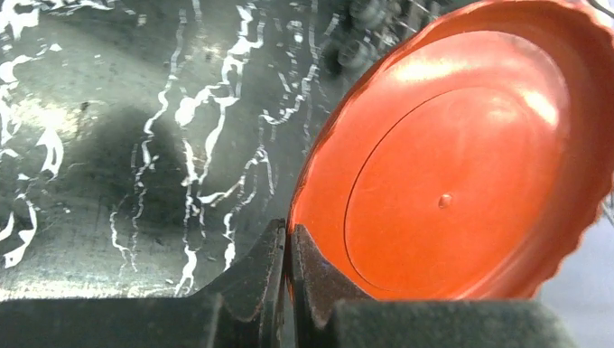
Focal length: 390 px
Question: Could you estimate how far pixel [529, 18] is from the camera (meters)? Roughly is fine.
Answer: 0.14 meters

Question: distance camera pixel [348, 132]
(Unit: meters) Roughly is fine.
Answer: 0.14 meters

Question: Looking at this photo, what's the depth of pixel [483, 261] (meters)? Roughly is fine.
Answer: 0.21 meters

